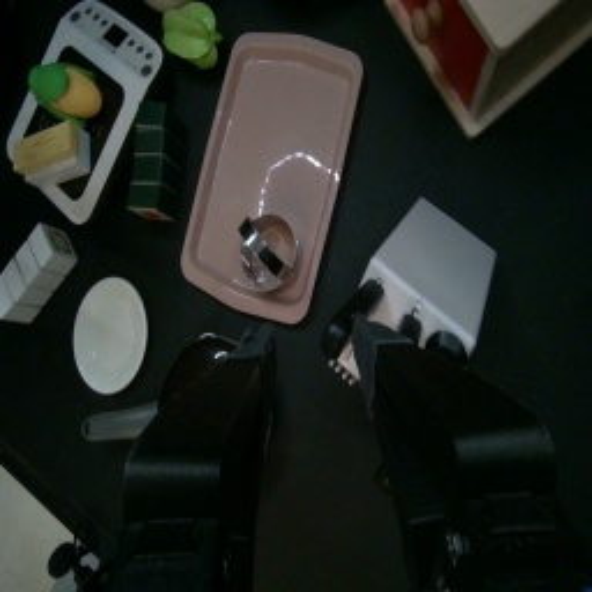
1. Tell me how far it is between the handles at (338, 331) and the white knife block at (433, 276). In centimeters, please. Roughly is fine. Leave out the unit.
9
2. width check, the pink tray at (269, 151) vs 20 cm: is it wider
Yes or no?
No
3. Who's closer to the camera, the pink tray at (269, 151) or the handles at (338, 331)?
handles
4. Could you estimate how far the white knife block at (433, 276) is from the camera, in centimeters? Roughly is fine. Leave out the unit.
22
